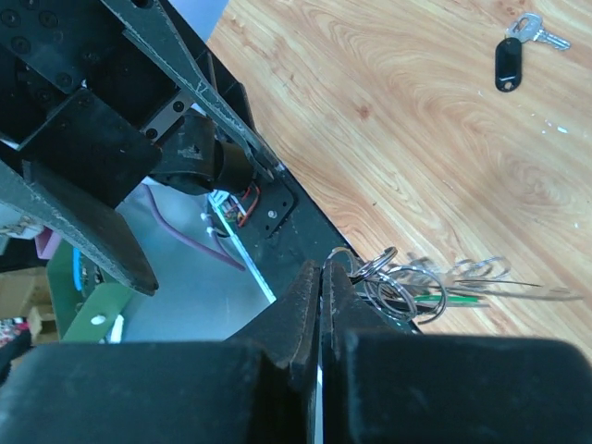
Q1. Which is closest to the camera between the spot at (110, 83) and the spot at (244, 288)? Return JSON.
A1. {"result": "spot at (110, 83)"}

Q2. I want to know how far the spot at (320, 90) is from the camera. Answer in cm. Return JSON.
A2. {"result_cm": 48.3}

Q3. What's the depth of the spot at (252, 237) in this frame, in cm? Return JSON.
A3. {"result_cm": 53.1}

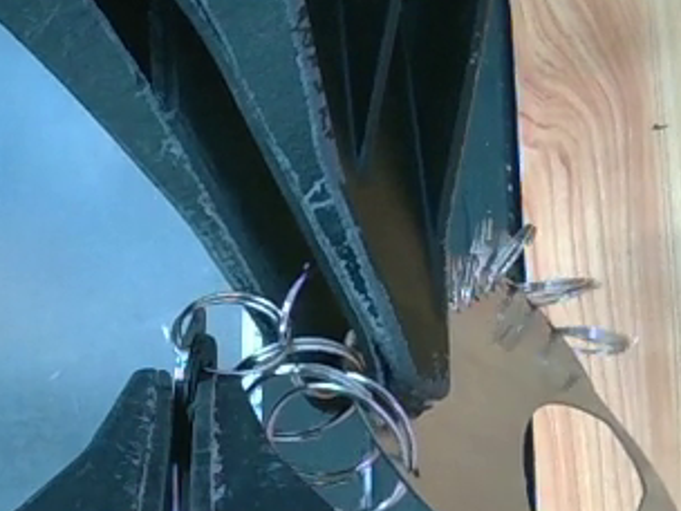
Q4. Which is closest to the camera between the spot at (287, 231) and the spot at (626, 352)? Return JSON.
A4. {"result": "spot at (287, 231)"}

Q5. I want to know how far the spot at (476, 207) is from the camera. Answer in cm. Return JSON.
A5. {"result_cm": 40.3}

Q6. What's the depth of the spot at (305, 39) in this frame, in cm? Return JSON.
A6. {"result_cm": 13.9}

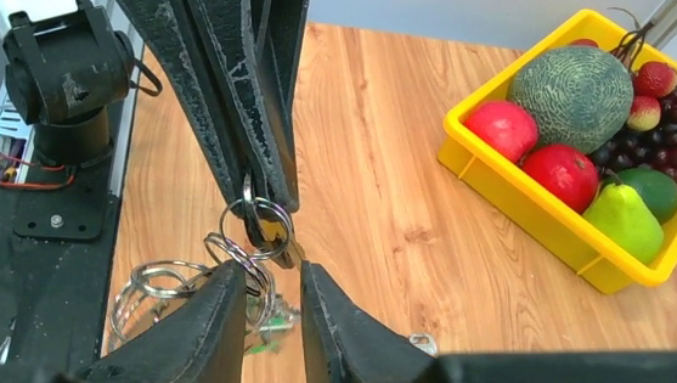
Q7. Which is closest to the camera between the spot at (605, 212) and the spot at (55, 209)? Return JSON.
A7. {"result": "spot at (55, 209)"}

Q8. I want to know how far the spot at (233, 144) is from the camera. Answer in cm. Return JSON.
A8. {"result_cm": 12.1}

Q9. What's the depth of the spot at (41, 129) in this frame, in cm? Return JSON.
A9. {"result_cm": 40.6}

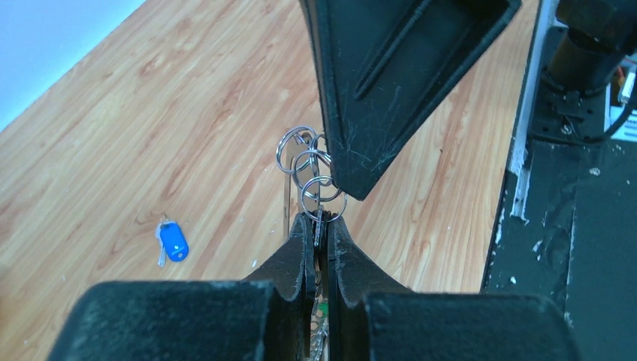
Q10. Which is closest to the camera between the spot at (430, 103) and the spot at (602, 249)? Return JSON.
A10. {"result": "spot at (430, 103)"}

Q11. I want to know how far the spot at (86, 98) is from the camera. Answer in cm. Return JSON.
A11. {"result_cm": 51.6}

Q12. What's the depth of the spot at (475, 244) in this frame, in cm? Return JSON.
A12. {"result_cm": 31.4}

